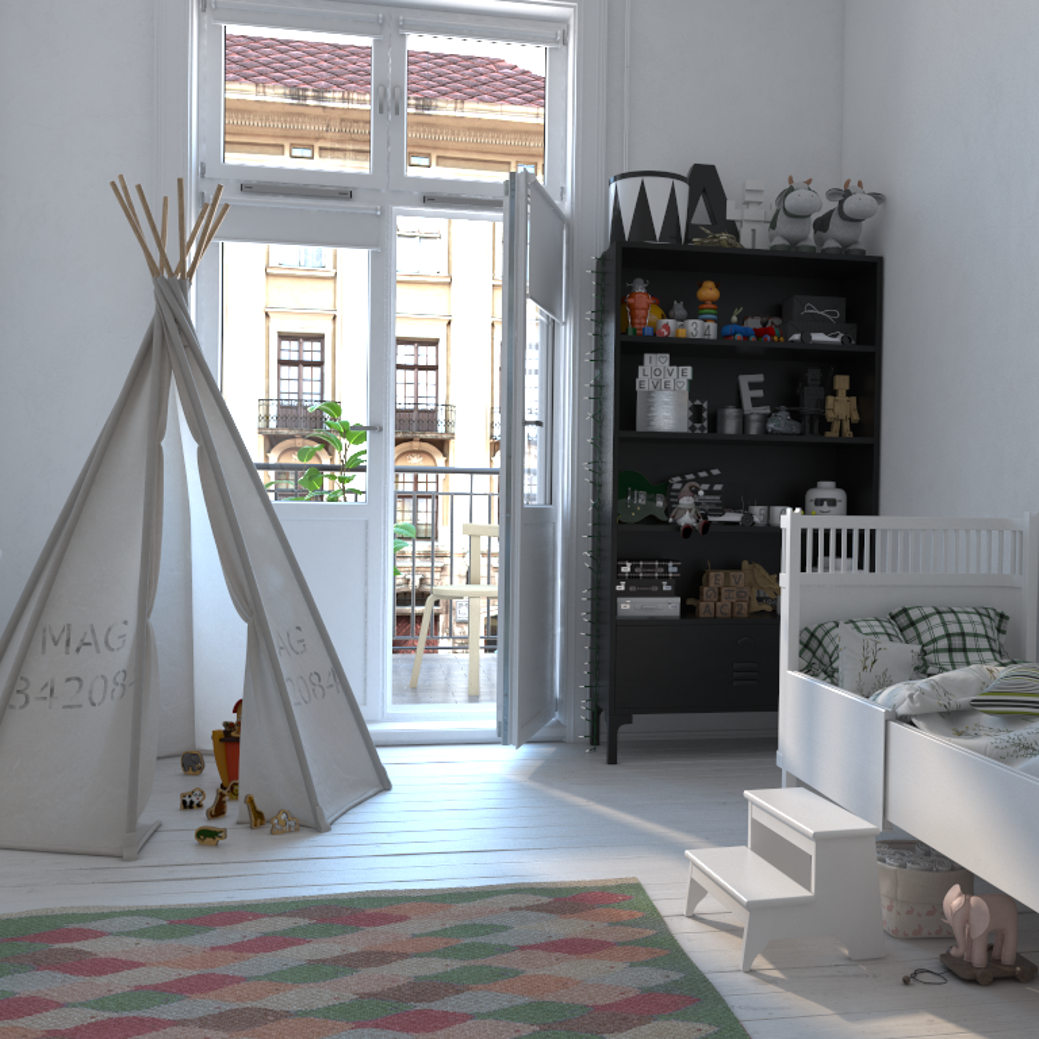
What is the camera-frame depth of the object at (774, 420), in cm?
409.9
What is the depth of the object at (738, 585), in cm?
416.4
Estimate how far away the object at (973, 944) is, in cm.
215.4
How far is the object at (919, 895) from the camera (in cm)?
242.8
